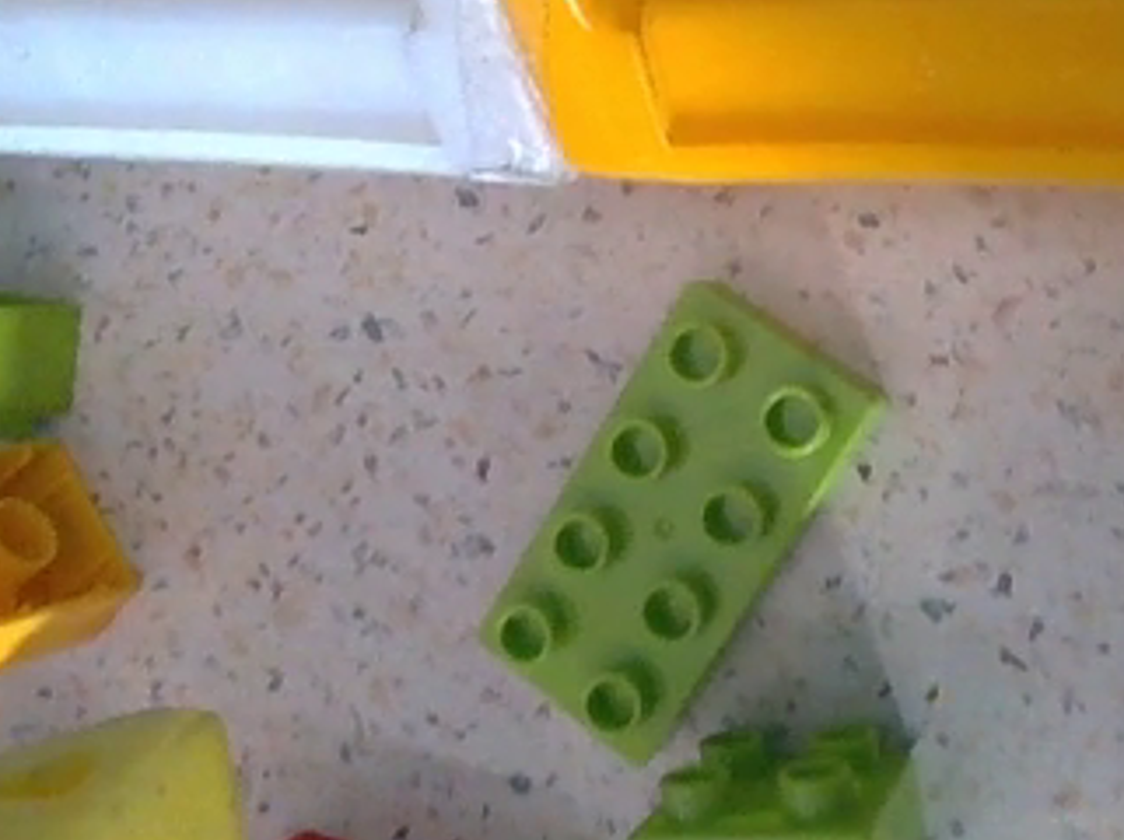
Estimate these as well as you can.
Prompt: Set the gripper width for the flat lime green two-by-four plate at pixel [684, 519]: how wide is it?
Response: 32 millimeters

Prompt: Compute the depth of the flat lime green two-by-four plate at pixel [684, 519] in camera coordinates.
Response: 191 millimeters

